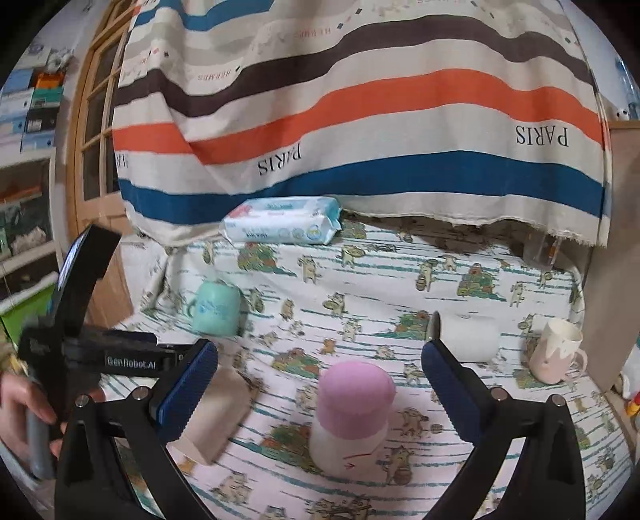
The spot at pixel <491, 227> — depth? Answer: 45.8 centimetres
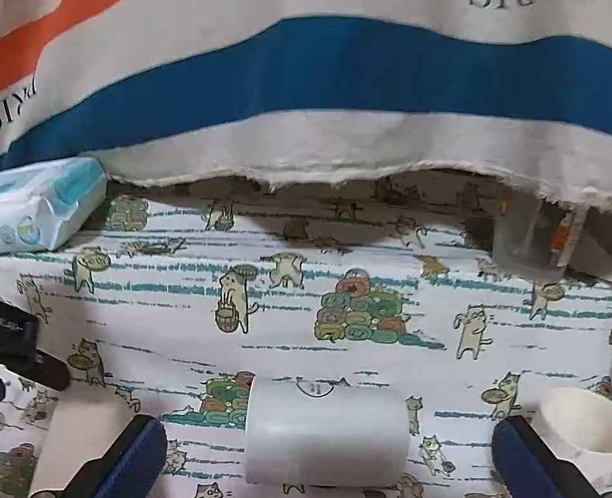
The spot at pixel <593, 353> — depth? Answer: 30.9 centimetres
